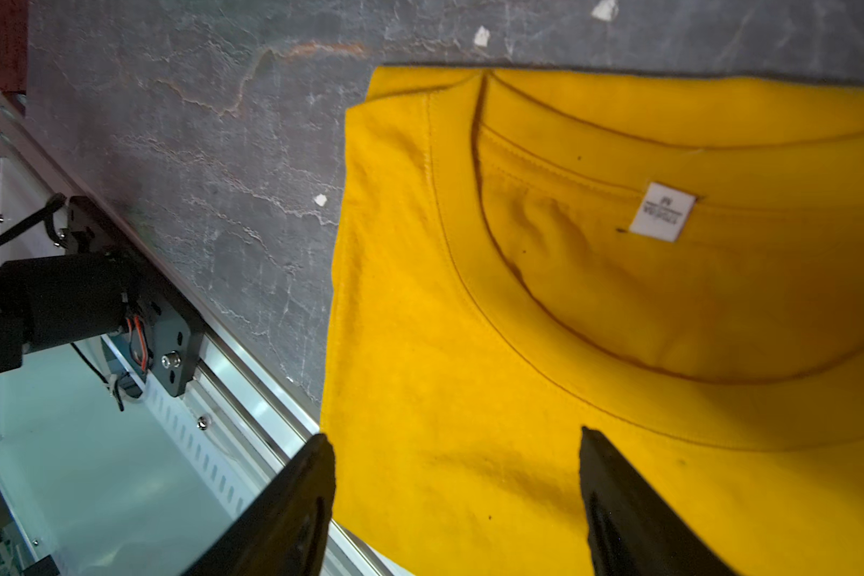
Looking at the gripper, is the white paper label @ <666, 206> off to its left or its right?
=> From what I can see, right.
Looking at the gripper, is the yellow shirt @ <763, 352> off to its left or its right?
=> From what I can see, right.
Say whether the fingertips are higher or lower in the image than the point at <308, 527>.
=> The fingertips are higher in the image.
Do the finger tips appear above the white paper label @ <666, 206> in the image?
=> No.
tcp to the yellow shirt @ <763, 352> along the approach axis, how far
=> 2.6 centimeters in the pointing direction.
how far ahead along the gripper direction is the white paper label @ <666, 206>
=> 5.2 centimeters forward.
